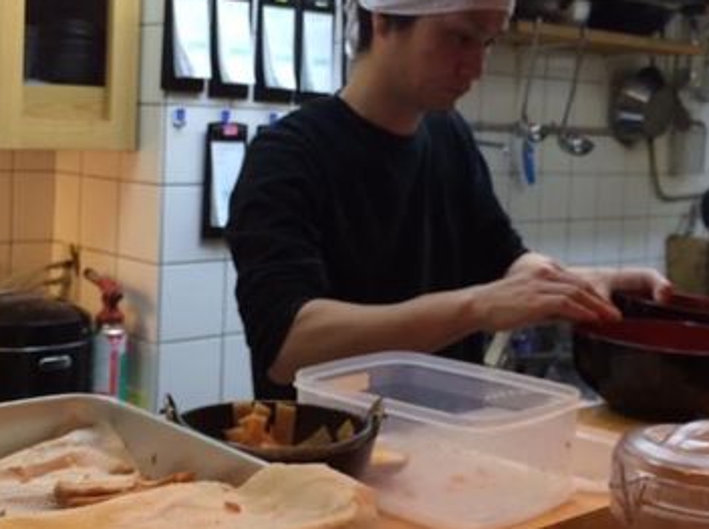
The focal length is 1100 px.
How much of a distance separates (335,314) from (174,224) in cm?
97

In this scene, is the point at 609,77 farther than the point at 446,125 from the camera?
Yes

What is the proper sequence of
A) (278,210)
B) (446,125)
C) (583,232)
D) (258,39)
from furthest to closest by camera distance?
(583,232), (258,39), (446,125), (278,210)

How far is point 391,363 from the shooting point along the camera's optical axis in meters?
1.01

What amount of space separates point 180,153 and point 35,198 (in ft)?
1.22

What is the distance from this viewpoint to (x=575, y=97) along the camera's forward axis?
308cm

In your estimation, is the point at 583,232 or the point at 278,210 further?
the point at 583,232

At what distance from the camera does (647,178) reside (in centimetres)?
336

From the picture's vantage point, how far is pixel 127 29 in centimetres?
210

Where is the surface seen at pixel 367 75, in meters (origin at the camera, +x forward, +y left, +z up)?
(1.48, -0.02, 0.26)

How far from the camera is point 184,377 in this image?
2.18 meters

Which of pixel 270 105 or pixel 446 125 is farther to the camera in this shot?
pixel 270 105

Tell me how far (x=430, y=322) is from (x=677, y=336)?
28 cm

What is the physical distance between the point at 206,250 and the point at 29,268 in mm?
399

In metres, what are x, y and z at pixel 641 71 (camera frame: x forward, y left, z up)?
(3.21, -0.84, 0.57)

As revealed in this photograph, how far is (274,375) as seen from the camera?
4.18ft

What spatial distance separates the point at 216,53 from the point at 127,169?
291 mm

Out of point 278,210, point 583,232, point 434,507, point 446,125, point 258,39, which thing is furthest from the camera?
point 583,232

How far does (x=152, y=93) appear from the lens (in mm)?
2105

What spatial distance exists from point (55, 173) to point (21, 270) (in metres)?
0.21

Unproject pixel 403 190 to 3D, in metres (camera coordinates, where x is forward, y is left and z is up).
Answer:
(1.50, -0.07, 0.10)

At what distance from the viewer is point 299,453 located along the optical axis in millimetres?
763

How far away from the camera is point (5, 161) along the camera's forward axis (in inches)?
87.1
